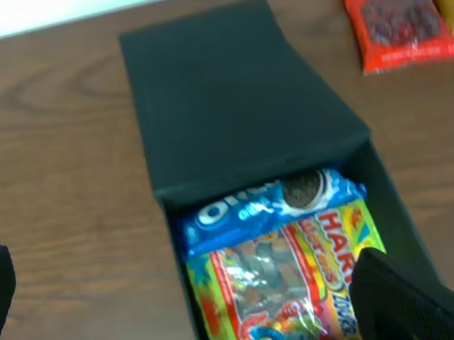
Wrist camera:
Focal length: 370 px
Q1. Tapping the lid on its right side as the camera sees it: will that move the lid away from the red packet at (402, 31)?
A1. yes

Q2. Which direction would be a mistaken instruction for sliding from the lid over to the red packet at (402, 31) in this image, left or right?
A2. left

